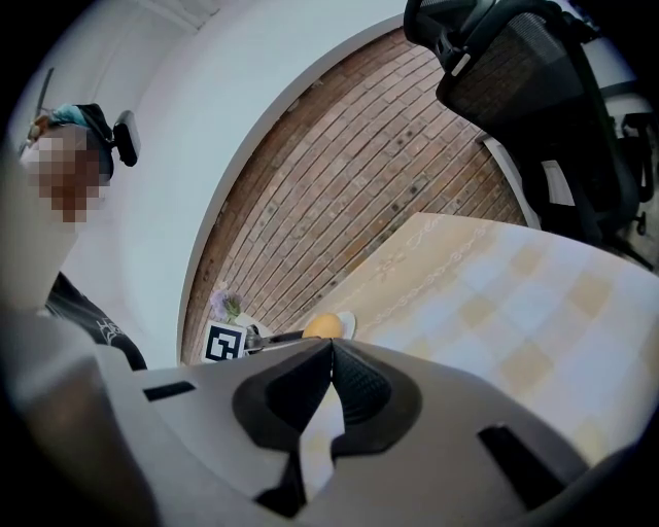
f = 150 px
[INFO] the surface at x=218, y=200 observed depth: 0.63 meters.
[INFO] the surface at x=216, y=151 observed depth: 0.51 meters.
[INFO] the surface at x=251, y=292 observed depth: 0.89 meters.
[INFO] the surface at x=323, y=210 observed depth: 0.67 meters.
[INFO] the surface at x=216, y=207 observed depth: 0.65 meters.
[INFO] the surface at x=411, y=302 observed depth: 0.22 meters.
